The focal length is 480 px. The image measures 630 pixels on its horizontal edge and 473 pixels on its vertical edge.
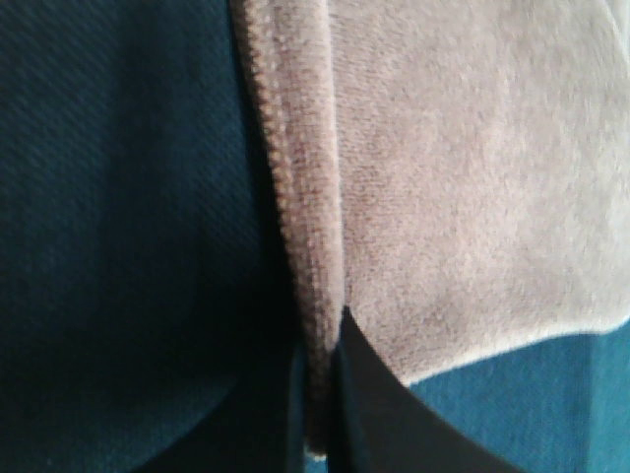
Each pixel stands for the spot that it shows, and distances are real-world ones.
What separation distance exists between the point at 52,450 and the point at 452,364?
0.329 feet

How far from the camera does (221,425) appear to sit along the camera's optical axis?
70 millimetres

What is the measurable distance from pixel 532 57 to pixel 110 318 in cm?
14.1

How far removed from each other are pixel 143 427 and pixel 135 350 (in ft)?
0.052

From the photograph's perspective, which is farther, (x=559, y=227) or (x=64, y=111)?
(x=559, y=227)

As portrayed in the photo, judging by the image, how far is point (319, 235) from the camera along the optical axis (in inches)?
4.30

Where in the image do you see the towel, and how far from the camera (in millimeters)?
(472, 197), 143 millimeters

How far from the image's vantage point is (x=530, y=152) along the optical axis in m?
0.157

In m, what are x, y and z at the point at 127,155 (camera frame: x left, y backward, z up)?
(0.035, -0.092, 0.011)

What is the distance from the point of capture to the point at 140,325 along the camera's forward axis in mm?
95

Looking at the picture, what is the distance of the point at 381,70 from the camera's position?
0.123 meters

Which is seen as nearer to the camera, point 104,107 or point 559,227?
point 104,107

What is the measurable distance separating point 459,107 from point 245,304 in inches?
3.21

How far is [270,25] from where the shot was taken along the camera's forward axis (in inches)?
4.06

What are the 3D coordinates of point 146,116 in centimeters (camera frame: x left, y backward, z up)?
(3.2, -9.3, 1.9)

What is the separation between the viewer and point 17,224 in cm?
8.4

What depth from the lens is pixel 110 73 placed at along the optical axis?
0.090 metres

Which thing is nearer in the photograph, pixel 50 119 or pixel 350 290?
pixel 50 119
